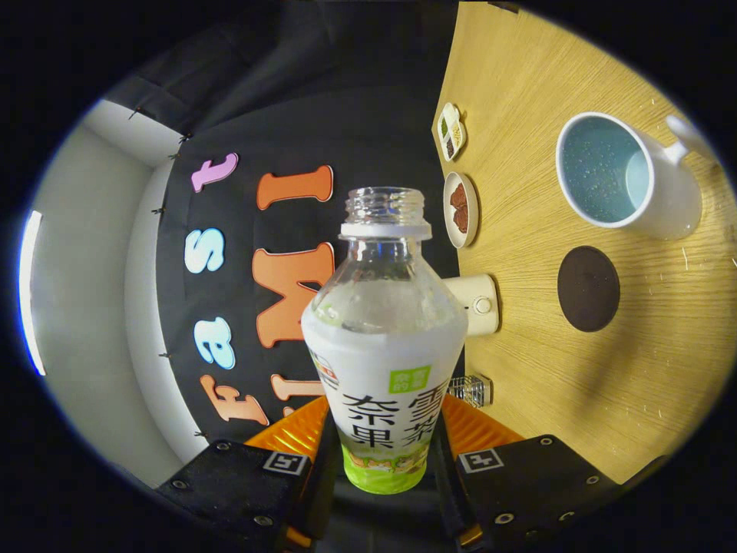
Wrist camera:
The bottle located at x=385, y=346 appears at a camera distance of 6.8 cm.
The distance separating the bottle located at x=385, y=346 and the coaster located at x=588, y=289 is roughly 24.1 cm.
The worktop located at x=578, y=369 lies at roughly 18.0 cm from the camera.
